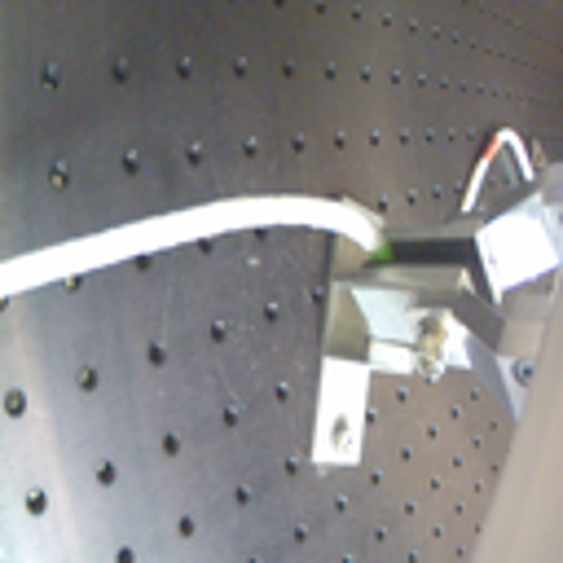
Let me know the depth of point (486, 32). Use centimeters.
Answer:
30cm.
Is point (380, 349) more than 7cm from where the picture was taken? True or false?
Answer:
True.
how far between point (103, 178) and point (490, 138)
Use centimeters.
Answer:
26cm.
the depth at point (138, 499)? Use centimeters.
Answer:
15cm.
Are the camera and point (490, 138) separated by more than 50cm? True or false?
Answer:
False.
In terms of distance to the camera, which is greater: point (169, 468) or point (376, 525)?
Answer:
Point (376, 525).
